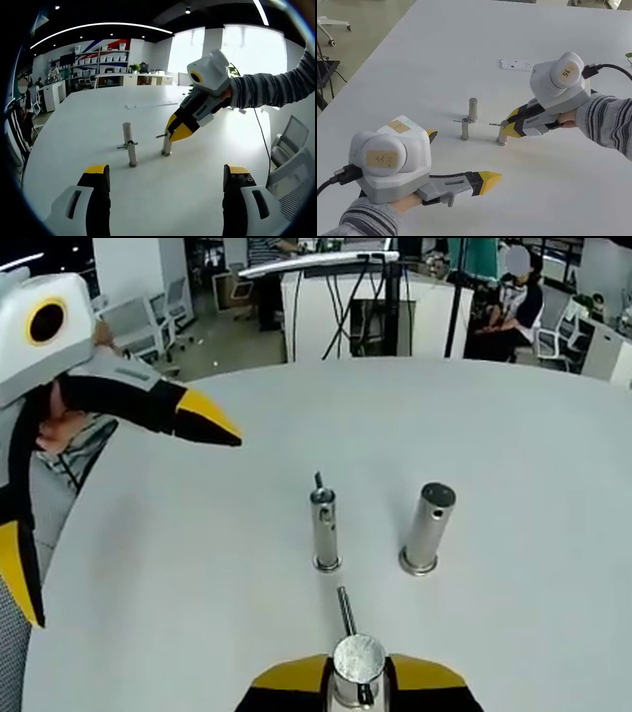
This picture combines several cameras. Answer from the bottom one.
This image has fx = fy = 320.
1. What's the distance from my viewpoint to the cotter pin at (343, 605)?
around 17.8 cm
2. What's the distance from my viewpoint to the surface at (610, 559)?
around 17.8 cm
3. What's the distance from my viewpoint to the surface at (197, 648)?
around 16.2 cm
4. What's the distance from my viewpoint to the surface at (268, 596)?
around 18.9 cm
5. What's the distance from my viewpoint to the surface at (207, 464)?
around 29.7 cm
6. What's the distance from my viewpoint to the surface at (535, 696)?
around 11.7 cm
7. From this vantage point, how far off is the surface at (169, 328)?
around 228.5 cm
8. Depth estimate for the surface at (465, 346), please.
around 196.7 cm
